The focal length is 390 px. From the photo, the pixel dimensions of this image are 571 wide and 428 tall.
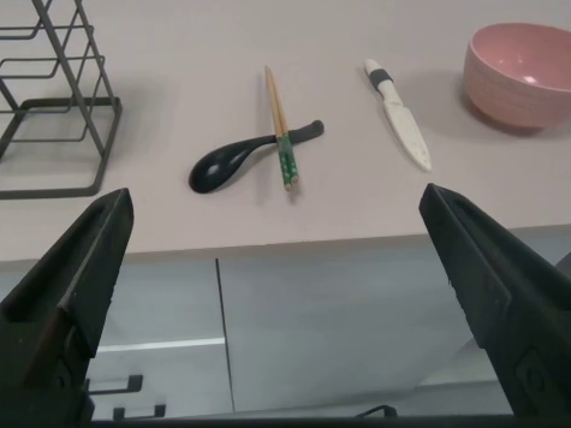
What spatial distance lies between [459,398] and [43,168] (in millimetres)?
1079

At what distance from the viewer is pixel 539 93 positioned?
0.403m

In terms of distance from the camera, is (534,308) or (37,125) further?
(37,125)

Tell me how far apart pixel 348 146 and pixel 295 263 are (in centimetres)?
14.1

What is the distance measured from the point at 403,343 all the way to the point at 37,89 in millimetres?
646

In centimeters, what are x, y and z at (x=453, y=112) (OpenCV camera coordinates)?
(20.2, -12.2, 49.1)

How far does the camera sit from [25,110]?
1.395 feet

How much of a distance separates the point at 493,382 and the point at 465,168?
878mm

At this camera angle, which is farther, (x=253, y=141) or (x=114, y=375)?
(x=114, y=375)

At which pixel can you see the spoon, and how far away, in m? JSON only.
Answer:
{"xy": [233, 159], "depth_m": 0.367}

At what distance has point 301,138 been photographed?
422 mm

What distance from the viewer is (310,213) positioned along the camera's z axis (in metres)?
0.360

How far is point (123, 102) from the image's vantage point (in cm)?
45.3

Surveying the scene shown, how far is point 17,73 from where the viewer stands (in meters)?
0.475

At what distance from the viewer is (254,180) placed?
38.1cm

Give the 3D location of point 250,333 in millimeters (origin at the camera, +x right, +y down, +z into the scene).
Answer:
(-48, 163, 530)

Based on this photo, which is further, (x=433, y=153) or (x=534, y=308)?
(x=433, y=153)

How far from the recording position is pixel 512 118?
44.7cm
